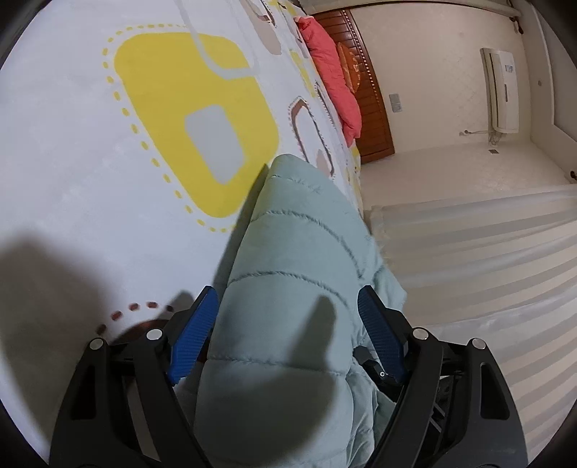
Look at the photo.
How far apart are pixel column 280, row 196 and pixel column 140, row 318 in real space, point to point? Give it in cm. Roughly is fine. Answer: 12
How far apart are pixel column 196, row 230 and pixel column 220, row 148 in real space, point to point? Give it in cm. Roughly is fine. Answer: 7
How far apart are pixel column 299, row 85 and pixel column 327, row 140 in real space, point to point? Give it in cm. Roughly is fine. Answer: 21
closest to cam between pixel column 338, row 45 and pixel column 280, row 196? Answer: pixel column 280, row 196
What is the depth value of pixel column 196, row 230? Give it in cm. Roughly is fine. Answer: 13
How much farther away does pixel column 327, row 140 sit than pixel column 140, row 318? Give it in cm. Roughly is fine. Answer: 55
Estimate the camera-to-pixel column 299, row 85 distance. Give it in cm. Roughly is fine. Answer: 46
